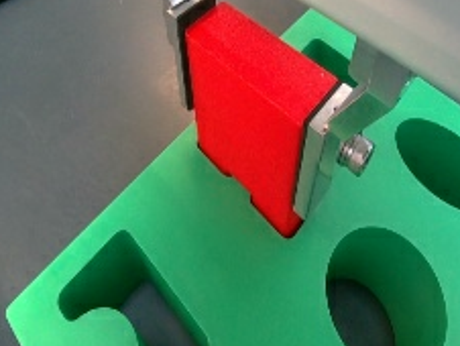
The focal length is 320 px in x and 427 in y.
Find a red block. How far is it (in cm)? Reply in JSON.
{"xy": [257, 96], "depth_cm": 12.1}
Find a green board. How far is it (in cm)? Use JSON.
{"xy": [420, 228], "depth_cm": 15.4}
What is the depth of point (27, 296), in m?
0.14
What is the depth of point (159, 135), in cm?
24.0
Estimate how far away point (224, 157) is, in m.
0.16
